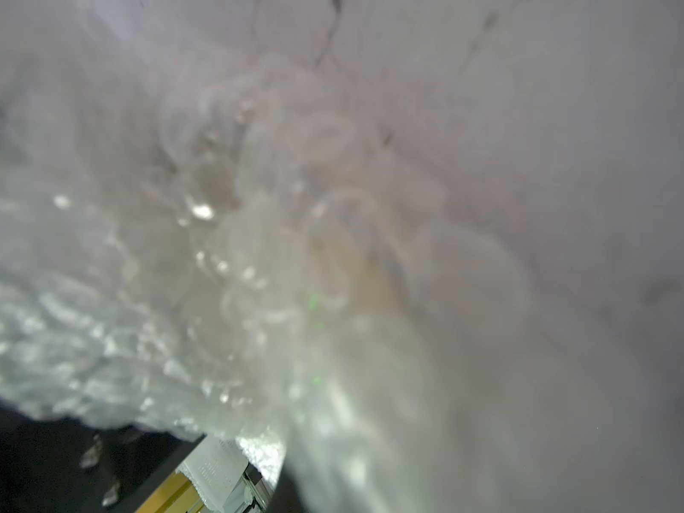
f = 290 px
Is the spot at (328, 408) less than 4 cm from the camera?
No
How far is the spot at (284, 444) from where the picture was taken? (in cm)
7.4
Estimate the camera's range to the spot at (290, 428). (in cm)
7.2
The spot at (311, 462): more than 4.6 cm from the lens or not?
Yes
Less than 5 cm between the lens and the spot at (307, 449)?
No
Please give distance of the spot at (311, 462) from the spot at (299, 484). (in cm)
0.6
